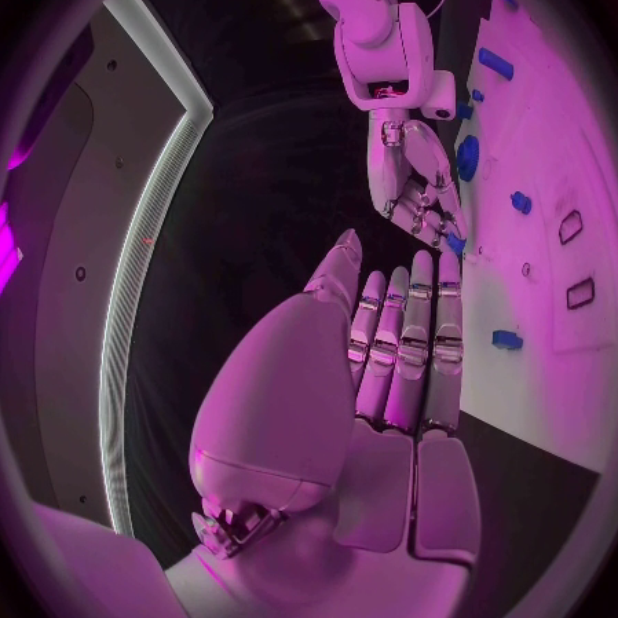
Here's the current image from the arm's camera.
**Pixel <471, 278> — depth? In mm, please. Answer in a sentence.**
From where the picture was taken, pixel <471, 278> is about 201 millimeters away.

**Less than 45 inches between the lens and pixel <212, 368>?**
yep

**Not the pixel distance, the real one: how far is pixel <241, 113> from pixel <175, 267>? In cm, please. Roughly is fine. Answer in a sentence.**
The estimated distance from pixel <175, 267> to pixel <241, 113> is 80 centimeters.

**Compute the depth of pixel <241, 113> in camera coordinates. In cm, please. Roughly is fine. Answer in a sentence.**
The camera is separated from pixel <241, 113> by 85 centimeters.

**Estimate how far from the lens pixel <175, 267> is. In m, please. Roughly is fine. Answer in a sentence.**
The estimated depth of pixel <175, 267> from the camera is 0.78 meters.

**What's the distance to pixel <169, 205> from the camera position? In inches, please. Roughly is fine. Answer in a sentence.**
Relative to the camera, pixel <169, 205> sits at a depth of 35 inches.

